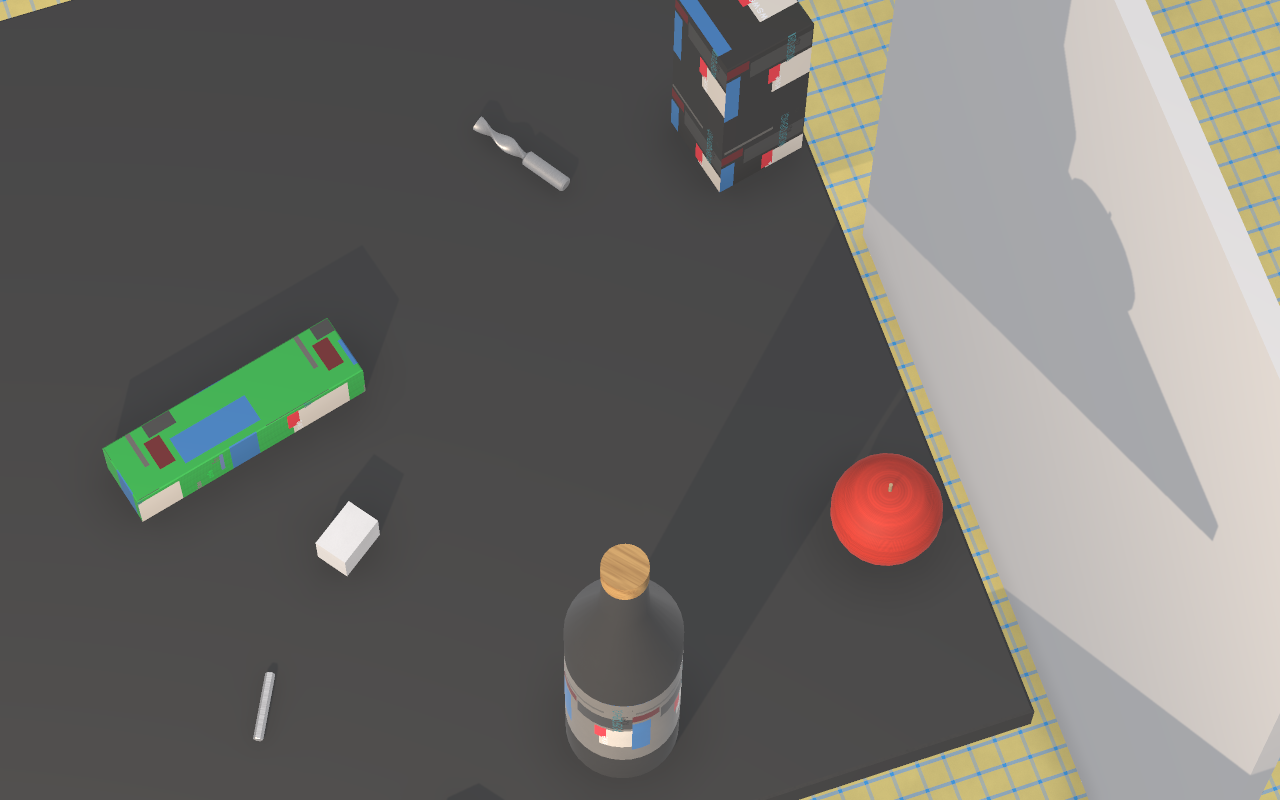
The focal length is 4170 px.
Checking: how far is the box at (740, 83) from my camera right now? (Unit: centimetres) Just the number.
281
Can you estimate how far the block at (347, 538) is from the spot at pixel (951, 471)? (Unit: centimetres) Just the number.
111
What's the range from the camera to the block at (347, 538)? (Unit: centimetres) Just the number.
282
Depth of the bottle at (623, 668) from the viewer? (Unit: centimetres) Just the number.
260
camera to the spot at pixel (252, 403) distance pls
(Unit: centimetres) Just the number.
284
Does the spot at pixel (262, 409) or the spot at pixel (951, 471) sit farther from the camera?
spot at pixel (951, 471)
